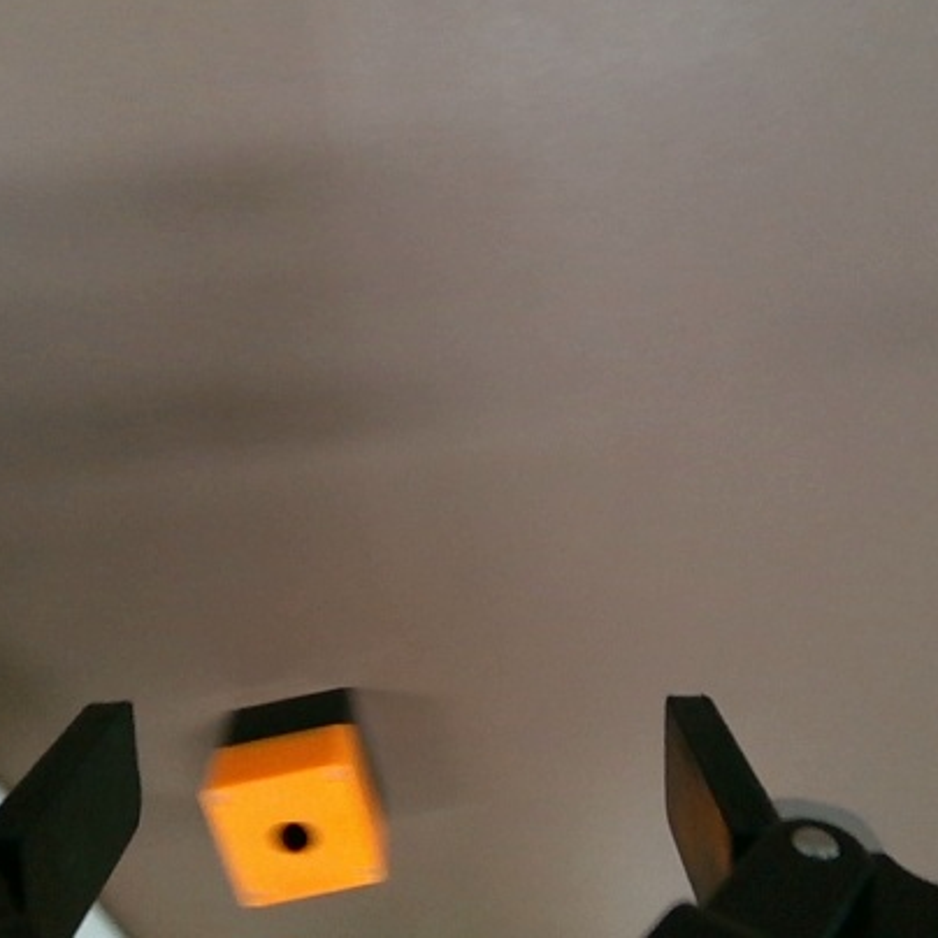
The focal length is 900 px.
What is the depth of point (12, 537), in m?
0.467
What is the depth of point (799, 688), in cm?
52.0
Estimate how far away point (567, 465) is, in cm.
46.9
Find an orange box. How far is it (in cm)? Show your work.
Position in the image: (293, 809)
Edge pixels: (207, 820), (372, 782)
Span in the image = sqrt((372 - 207)**2 + (820 - 782)**2) = 169 px
Physical span ~ 8.5 cm
Depth = focal length * physical span / span in the image = 900 * 8.5 / 169 = 45.3 cm
